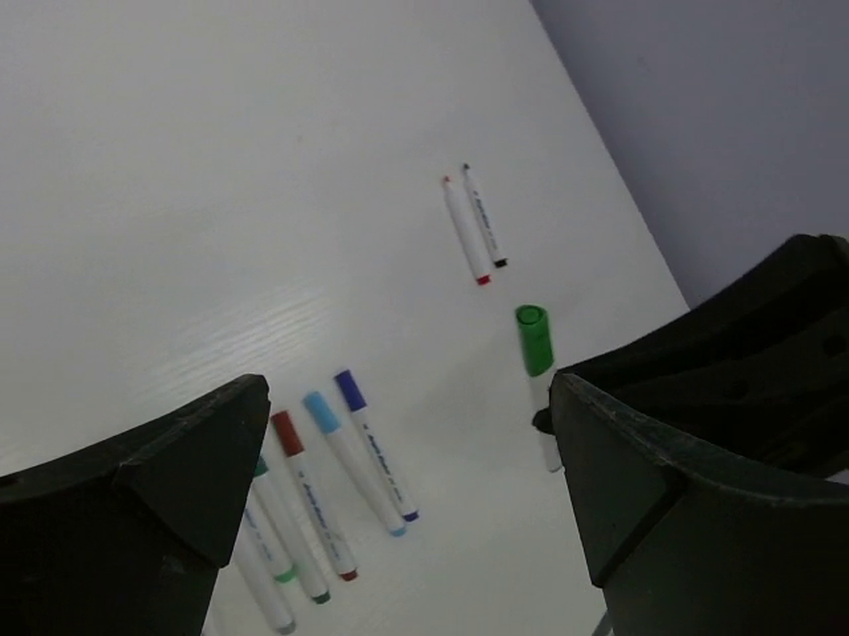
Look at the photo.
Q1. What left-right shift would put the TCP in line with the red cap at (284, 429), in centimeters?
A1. Left by 9.0 cm

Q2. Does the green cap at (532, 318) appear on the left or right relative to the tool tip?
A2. Right

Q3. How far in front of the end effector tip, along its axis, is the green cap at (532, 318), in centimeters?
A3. 3.7 cm

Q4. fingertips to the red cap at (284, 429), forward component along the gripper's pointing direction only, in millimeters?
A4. 83 mm

